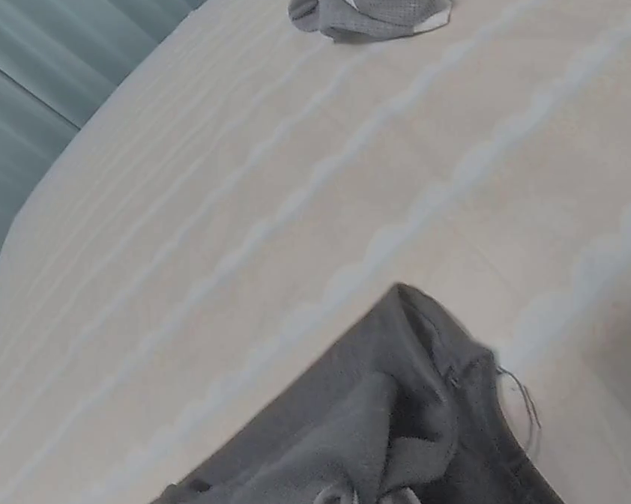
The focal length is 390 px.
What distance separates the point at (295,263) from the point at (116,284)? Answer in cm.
About 21.5 centimetres.
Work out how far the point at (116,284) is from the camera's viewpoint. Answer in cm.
Depth: 33.6 centimetres.
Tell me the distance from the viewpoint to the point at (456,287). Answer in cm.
14.7 centimetres or so.
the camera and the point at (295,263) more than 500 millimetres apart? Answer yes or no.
No.
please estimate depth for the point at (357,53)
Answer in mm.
The depth is 287 millimetres.
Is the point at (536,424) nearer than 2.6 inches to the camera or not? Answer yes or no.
No.
